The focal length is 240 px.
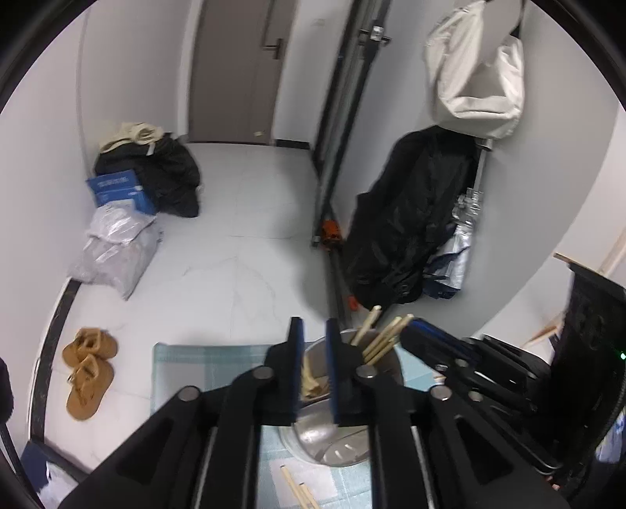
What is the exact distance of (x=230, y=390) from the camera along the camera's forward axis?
0.214 feet

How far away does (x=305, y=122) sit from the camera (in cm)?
202.3

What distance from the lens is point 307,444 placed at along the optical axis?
16.5cm

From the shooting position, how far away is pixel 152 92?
106.4cm

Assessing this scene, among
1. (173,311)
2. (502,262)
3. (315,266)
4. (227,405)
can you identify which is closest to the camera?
(227,405)

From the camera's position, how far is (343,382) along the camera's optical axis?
0.07 metres

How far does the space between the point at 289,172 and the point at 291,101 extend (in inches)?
31.46

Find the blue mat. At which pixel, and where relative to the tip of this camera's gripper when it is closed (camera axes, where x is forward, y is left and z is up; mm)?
(188,360), offset (168, 180, -101)

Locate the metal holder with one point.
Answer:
[333,431]

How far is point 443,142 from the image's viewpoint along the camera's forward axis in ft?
1.16

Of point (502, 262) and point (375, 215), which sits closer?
point (502, 262)

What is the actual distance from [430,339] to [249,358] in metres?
0.27

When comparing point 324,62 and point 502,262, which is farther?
point 324,62

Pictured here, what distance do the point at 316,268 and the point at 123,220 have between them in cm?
91.8

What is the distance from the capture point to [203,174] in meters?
1.52

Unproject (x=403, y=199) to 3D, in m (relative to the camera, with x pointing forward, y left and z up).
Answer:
(0.401, -0.163, 0.121)

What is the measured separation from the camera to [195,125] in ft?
6.05

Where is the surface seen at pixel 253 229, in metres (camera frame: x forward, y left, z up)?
(1.195, 0.302, 0.191)

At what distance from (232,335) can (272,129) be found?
6.587 feet
